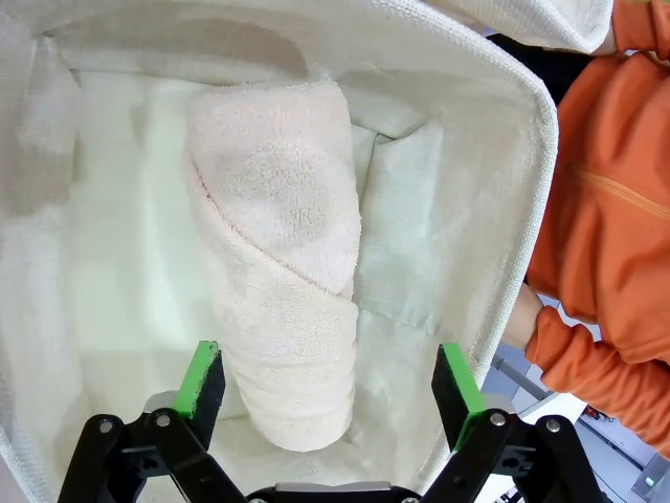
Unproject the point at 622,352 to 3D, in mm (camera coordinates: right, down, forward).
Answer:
(325, 106, 333)

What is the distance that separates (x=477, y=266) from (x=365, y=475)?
6.96 inches

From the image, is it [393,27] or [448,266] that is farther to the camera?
[448,266]

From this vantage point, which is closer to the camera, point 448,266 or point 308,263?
point 308,263

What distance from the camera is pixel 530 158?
0.526 ft

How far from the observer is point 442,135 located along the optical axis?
8.01 inches

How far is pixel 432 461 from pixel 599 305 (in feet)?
0.872

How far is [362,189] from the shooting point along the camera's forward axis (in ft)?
0.823

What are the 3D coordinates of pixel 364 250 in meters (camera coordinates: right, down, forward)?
(0.020, -0.006, 0.258)

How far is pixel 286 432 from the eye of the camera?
0.209 metres

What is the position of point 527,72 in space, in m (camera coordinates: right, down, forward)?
(0.077, -0.075, 0.127)

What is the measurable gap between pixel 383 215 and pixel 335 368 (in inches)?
4.12

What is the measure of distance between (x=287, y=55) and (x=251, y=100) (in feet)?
0.122

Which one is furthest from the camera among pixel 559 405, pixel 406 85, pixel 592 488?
pixel 559 405

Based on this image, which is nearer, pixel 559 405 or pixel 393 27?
pixel 393 27

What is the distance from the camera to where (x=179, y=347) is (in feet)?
0.747

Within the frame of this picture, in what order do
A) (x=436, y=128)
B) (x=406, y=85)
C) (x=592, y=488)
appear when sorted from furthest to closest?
(x=436, y=128) > (x=406, y=85) > (x=592, y=488)

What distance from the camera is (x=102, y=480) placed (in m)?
0.065

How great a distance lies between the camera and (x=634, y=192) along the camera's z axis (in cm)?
28.3

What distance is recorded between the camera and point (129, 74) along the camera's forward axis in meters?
0.151

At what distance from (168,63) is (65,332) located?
15.2 centimetres

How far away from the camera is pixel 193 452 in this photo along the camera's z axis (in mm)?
79

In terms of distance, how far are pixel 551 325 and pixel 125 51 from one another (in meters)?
0.502
